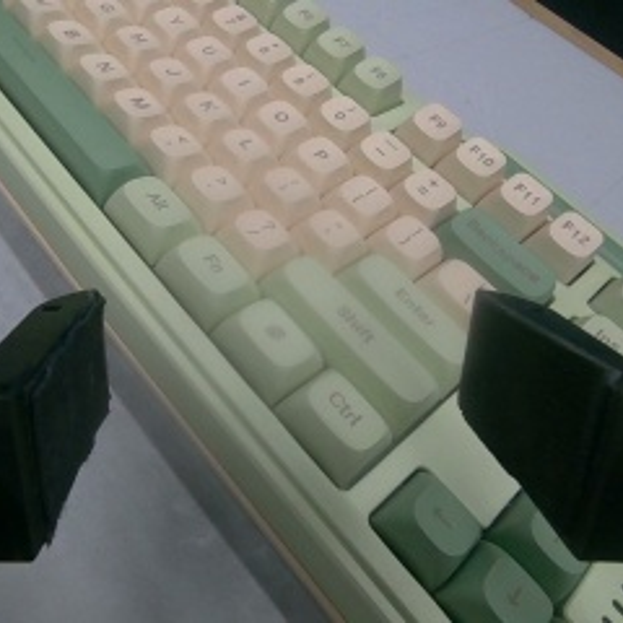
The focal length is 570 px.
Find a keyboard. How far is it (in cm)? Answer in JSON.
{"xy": [284, 211], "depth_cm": 15.7}
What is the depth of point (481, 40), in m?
0.336
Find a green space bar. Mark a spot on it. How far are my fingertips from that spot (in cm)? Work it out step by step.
Where the fingertips would meet: at (284, 355), depth ~ 11.2 cm
Green space bar: at (73, 131), depth ~ 15.5 cm
Ahead = object depth - fingertip depth = 15.5 - 11.2 = 4.3 cm
Right of the fingertips ~ -5.5 cm
Down from the fingertips ~ -5.9 cm
Total distance = sqrt(ahead**2 + right**2 + down**2) = sqrt(4.3**2 + (-5.5)**2 + (-5.9)**2) = 9.1 cm
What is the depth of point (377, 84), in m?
0.195
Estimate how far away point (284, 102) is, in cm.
18.2
